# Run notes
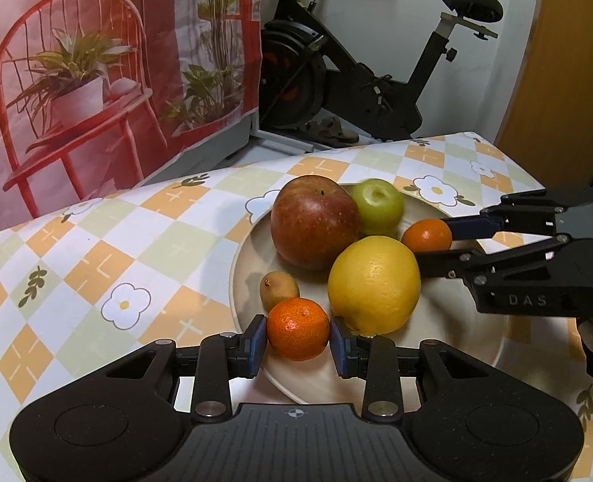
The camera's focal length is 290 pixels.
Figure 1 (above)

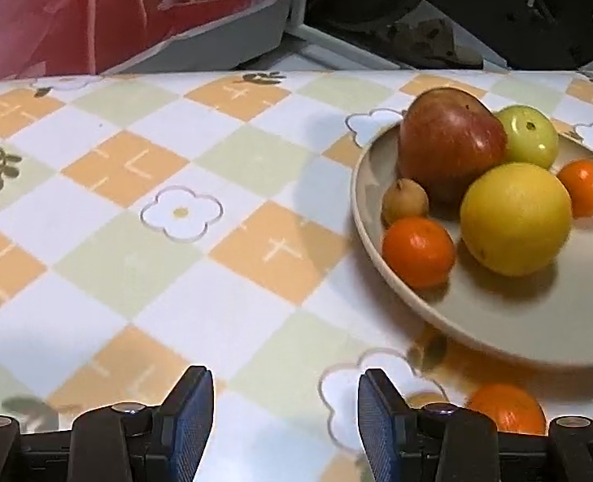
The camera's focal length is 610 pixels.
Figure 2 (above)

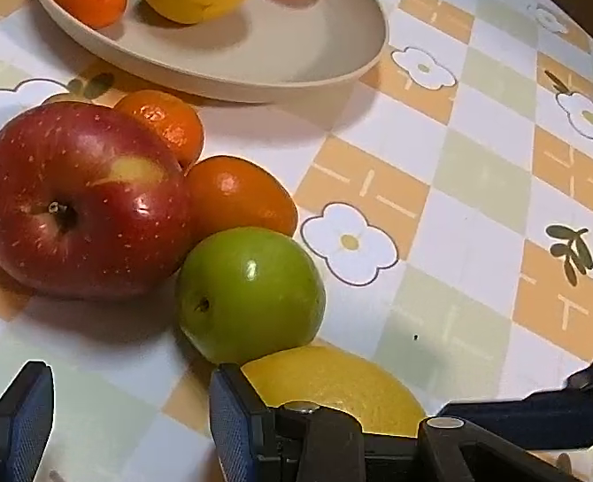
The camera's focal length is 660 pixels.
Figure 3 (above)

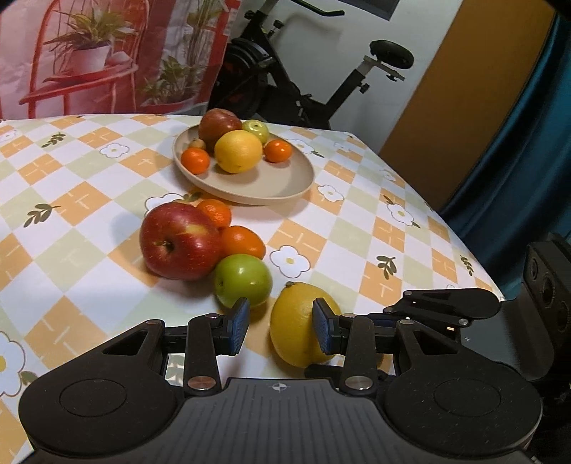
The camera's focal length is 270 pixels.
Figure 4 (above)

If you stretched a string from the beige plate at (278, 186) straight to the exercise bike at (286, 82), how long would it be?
Close to 1.035 m.
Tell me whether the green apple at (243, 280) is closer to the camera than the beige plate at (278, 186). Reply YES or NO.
YES
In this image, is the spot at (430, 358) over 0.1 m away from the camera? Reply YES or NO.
NO
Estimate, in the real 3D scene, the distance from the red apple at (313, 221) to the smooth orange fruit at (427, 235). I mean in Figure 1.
Roughly 0.084 m in a straight line.
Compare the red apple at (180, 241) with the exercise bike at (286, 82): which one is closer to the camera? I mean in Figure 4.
The red apple, I think.
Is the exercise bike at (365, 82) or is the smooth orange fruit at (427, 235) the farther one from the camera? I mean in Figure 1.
The exercise bike, I'd say.
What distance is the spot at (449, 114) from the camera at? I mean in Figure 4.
Depth: 0.681 m.
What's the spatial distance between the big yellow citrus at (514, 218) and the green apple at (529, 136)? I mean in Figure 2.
Around 0.093 m.
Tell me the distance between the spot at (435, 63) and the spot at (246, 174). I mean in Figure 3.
Just about 0.217 m.
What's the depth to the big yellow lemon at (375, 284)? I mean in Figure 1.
0.149 m, roughly.
